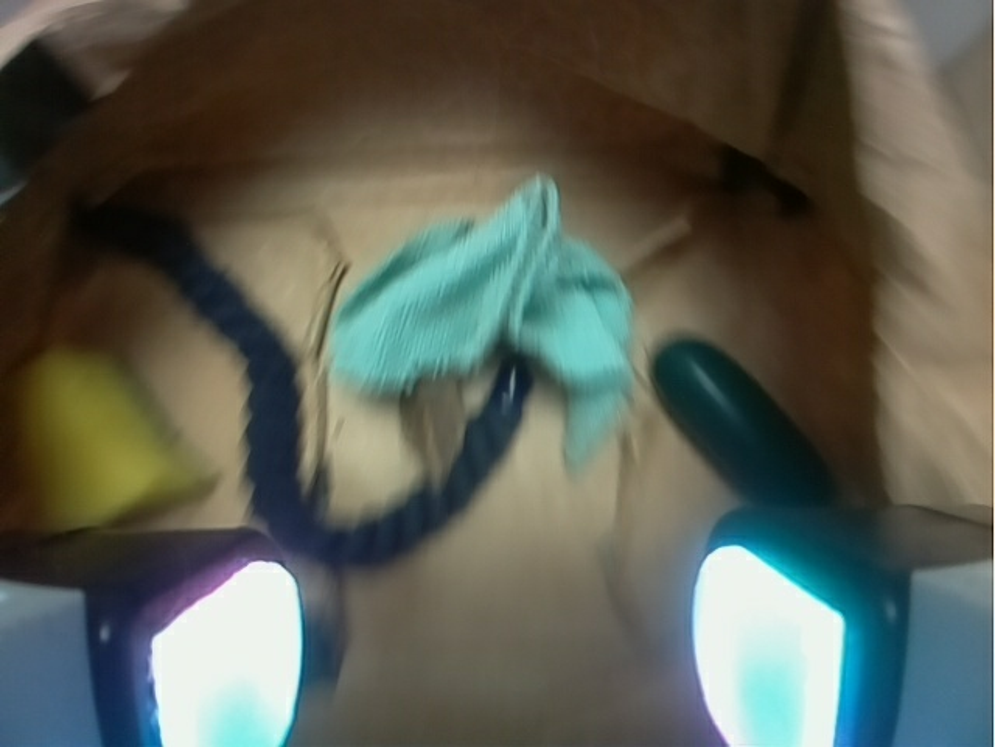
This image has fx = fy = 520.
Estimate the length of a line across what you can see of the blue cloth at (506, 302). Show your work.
Physical size ≈ 8.3 cm
Edges: (387, 260), (630, 347)
Size in pixels = √((630 − 387)² + (347 − 260)²) = 258 px
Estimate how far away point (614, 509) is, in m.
0.174
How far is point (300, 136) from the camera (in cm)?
18.4
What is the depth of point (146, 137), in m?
0.170
